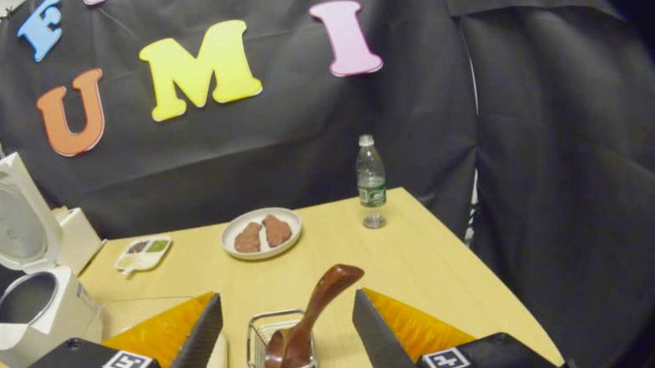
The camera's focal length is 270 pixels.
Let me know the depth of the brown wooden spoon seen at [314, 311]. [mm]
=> 246 millimeters
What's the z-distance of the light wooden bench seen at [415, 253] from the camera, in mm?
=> 502 millimeters
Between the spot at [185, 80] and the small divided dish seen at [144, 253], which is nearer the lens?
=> the small divided dish seen at [144, 253]
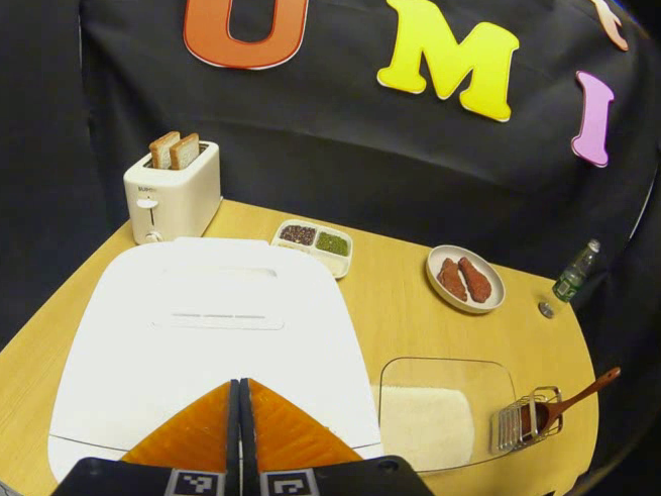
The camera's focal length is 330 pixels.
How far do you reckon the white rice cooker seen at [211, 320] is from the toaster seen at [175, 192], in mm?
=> 290 millimeters
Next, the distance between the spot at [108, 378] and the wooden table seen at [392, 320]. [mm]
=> 419 millimeters
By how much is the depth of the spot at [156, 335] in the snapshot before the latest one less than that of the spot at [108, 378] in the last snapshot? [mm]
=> 71 millimeters
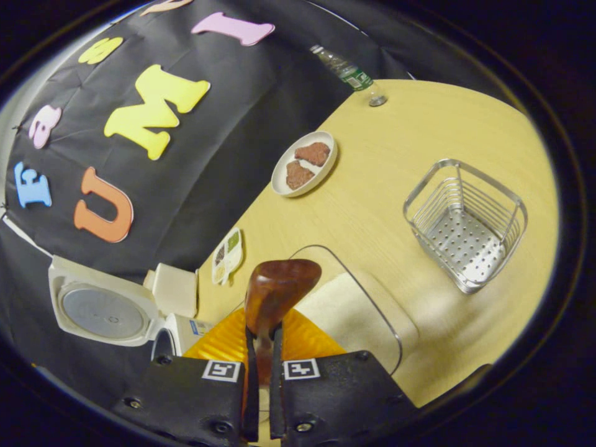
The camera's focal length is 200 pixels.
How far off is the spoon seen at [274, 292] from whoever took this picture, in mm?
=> 79 millimeters
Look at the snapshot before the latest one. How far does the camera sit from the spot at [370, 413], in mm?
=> 177 millimeters
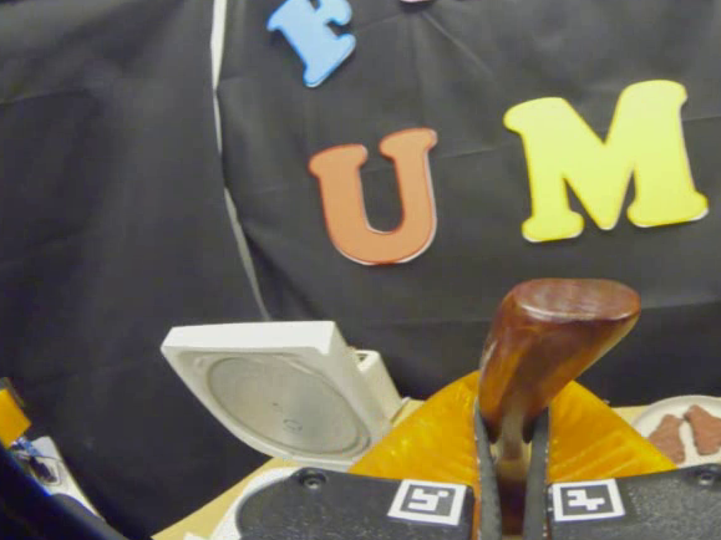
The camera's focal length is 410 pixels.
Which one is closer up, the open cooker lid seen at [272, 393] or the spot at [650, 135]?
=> the open cooker lid seen at [272, 393]
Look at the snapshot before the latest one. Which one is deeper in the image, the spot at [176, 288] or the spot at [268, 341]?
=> the spot at [176, 288]
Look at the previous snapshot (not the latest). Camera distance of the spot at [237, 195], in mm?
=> 676 millimeters
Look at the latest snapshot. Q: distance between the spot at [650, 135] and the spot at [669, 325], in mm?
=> 422 millimeters
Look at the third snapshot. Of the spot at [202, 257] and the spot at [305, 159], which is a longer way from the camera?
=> the spot at [202, 257]
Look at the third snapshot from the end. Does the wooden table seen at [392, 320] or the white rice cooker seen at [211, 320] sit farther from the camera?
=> the wooden table
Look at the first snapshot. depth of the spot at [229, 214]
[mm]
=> 815 millimeters
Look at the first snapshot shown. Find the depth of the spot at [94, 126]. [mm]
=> 622 millimeters
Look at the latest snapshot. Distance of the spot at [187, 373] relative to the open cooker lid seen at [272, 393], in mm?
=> 108 millimeters
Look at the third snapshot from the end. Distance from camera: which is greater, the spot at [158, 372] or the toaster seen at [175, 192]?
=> the toaster seen at [175, 192]
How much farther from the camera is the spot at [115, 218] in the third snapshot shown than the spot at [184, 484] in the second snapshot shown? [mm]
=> 497 millimeters
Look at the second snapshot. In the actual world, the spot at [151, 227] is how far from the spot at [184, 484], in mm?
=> 481 millimeters
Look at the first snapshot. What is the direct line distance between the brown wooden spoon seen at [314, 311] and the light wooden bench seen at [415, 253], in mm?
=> 318 millimeters
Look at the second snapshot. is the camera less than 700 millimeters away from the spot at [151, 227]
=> yes
